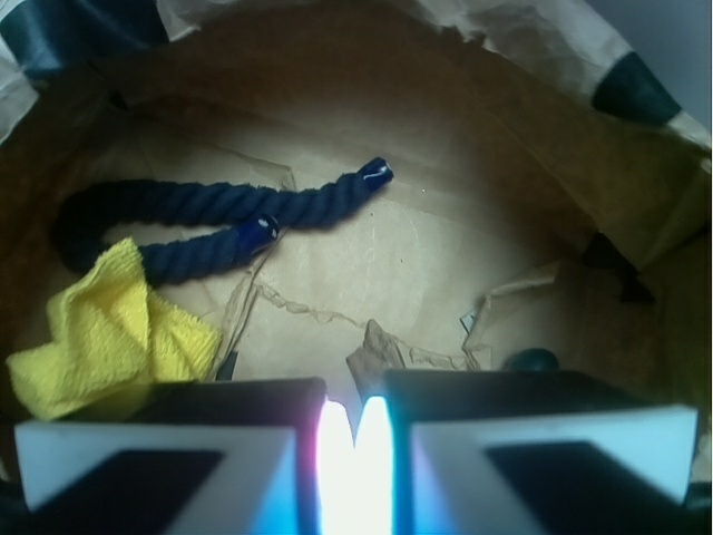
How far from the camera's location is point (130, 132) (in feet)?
0.551

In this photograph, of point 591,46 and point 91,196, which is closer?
point 591,46

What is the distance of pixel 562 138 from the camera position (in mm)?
121

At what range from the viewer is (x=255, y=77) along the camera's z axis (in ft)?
0.509

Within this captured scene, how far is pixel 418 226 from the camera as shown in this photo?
0.582 feet

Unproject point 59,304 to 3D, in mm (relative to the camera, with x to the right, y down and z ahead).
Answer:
(-80, 9, 100)

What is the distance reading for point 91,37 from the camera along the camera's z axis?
0.077m

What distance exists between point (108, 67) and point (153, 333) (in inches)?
4.09

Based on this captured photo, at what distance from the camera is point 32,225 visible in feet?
0.509

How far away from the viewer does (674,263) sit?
10.4cm

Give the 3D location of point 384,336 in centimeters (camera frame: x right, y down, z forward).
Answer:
(2.1, 2.9, 16.9)

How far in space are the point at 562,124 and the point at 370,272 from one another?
0.311 feet

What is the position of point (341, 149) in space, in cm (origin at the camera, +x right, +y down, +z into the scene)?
(0.1, -5.8, 17.3)

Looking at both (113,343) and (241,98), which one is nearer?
(113,343)

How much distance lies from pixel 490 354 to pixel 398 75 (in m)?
0.130

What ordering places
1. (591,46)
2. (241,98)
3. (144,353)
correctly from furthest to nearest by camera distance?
(241,98), (144,353), (591,46)

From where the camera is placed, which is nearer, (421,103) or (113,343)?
(113,343)

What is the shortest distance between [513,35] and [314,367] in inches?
5.55

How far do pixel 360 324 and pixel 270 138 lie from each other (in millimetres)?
96

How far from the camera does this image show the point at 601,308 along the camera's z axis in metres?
0.165

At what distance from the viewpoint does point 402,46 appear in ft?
0.440

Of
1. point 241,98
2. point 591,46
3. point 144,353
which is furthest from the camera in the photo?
point 241,98
